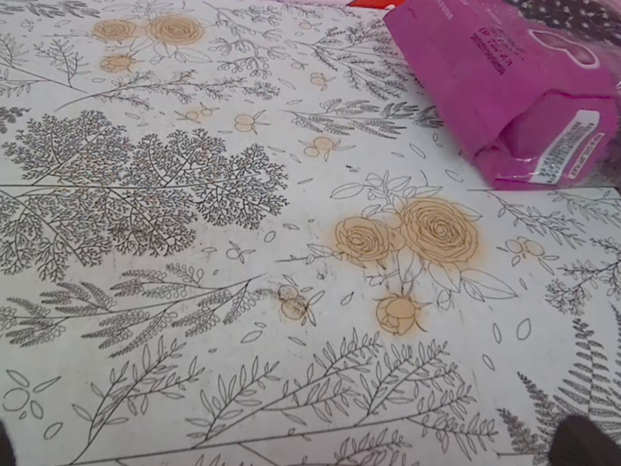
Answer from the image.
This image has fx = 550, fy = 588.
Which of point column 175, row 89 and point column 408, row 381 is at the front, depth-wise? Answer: point column 408, row 381
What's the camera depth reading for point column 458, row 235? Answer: 287 millimetres
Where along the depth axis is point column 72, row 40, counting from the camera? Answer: 343 millimetres
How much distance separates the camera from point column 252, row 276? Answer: 248 millimetres
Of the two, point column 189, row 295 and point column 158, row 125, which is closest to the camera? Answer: point column 189, row 295
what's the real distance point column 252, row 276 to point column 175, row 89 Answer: 139 millimetres
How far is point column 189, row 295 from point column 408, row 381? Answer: 93 millimetres
